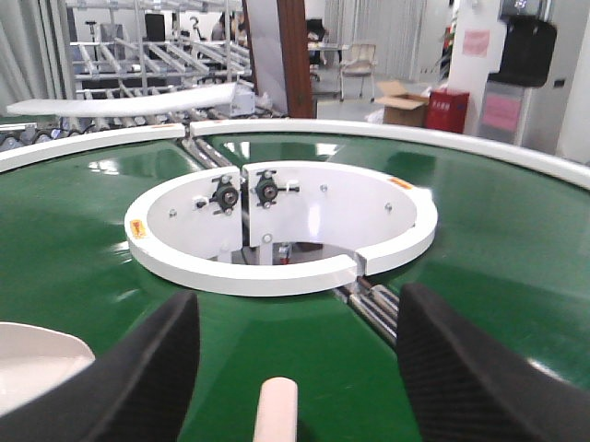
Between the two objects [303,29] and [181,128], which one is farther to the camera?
[303,29]

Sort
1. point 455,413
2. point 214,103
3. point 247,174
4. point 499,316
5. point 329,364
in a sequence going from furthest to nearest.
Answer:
point 214,103 → point 247,174 → point 499,316 → point 329,364 → point 455,413

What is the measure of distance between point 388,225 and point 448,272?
1.020ft

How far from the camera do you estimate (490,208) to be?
1.07m

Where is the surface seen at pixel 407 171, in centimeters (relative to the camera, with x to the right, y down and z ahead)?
(32.3, -10.0, 131.9)

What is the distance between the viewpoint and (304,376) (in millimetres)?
563

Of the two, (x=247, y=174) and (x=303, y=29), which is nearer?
(x=247, y=174)

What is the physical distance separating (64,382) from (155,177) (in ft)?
3.94

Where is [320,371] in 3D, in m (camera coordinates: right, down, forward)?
(0.030, 0.206, 0.570)

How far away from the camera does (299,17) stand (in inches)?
78.62

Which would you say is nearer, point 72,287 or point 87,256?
point 72,287

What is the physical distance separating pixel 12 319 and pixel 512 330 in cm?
71.4

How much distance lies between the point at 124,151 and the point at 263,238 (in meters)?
0.54

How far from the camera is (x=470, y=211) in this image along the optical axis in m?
1.05

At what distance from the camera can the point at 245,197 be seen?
1.20 meters

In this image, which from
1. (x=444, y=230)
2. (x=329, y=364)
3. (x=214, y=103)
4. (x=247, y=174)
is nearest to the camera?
(x=329, y=364)

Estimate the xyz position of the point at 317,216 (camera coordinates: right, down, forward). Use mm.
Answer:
(58, 29, 1234)

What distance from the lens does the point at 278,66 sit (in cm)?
214.9

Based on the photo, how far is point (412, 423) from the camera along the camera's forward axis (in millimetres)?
504

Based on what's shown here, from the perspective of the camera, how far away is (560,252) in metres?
0.87

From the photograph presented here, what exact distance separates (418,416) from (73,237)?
912mm

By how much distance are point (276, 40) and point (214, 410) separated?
1862mm

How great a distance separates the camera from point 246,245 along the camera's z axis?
125.2 centimetres
